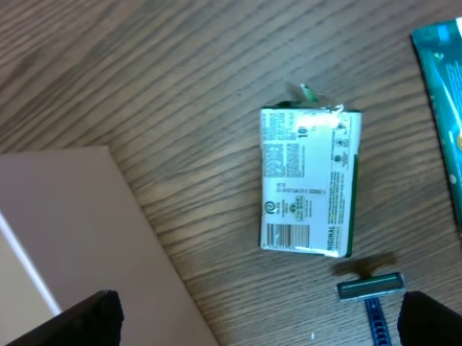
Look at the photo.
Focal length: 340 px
Input: Which answer, left or right, is the mistaken side of the gripper where the teal toothpaste tube sits in the camera view?
Output: left
Input: If you scatter-plot the objects' pixel coordinates on matplotlib's default y-up axes without inverting them, which of the teal toothpaste tube or the small packet at (310,129) is plotted higher?
Output: the small packet
Input: If the small packet at (310,129) and the teal toothpaste tube swapped places, which way would the small packet at (310,129) have to move across the image, right or left?
Output: right
Input: Sorting by position in the frame with the highest in the image listed first, which of the small packet at (310,129) or the teal toothpaste tube comes first?
Output: the teal toothpaste tube
Input: The small packet at (310,129) gets reached by a sideways scan starting at the image centre if the scan goes which way, right or left?
Output: right
